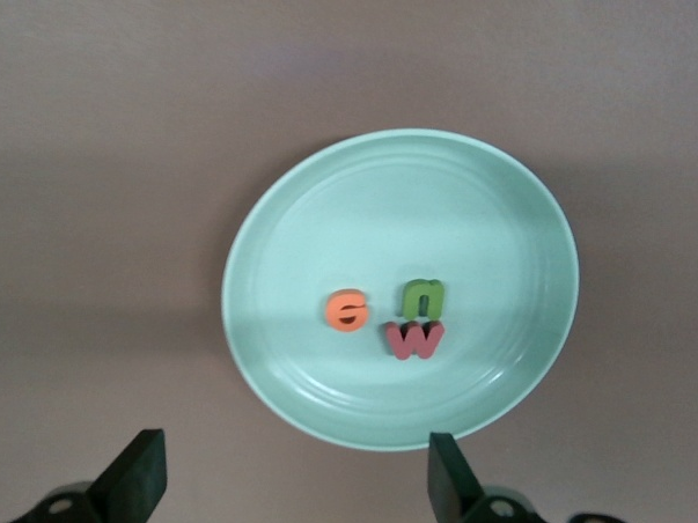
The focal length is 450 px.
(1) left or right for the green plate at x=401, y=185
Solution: It's right for the green plate at x=401, y=185.
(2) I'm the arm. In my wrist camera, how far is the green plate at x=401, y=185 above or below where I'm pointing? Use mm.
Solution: The green plate at x=401, y=185 is 101 mm up.
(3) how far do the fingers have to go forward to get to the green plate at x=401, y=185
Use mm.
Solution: Around 92 mm forward.
